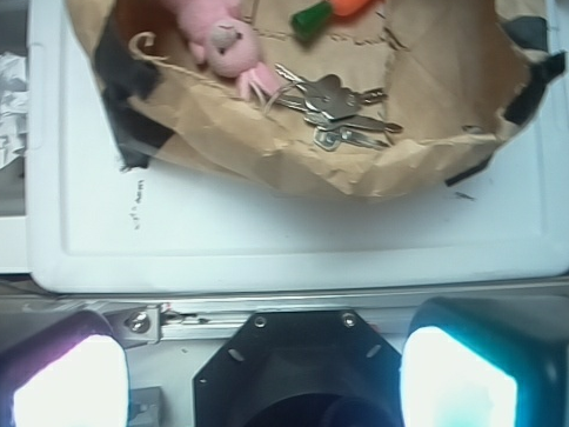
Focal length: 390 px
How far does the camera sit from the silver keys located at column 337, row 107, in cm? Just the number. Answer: 28.6
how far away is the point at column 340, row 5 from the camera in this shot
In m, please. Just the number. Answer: 0.269
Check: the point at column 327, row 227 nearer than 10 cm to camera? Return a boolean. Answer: False
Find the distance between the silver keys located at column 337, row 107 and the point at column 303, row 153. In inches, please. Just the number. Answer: 5.5
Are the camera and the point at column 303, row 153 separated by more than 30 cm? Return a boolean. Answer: False
